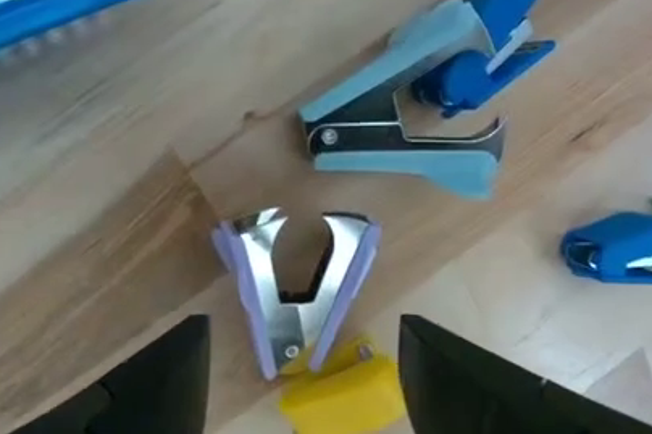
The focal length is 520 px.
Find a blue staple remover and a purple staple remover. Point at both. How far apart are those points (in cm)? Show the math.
Blue staple remover: pixel (620, 246), depth ≈ 17.7 cm
Purple staple remover: pixel (294, 320), depth ≈ 15.1 cm
Offset across the image ≈ 11.6 cm
Depth offset = 17.7 - 15.1 = 2.6 cm
Total distance = √(offset across the image² + depth offset²) = √(11.6² + 2.6²) = 11.9 cm
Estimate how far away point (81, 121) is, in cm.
13.8
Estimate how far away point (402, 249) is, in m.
0.173
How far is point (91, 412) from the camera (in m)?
0.064
